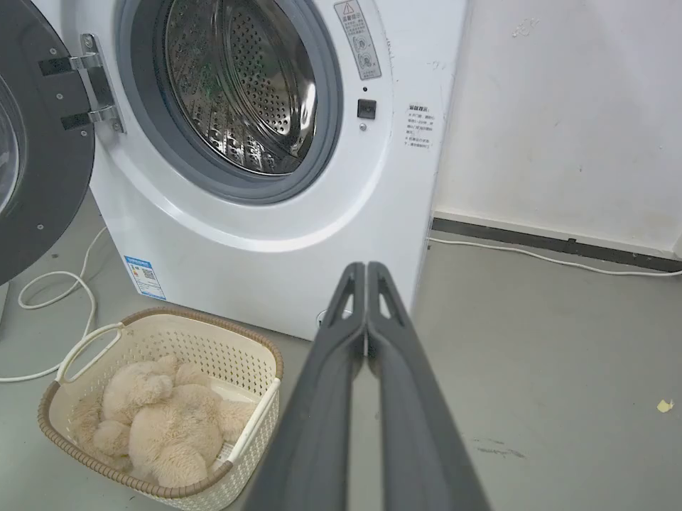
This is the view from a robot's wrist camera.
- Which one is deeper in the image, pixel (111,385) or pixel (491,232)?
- Pixel (491,232)
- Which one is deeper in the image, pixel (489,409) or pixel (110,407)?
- Pixel (489,409)
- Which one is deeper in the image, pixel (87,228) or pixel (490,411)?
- Pixel (87,228)
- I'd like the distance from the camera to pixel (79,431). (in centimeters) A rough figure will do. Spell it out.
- Forty-nine centimetres
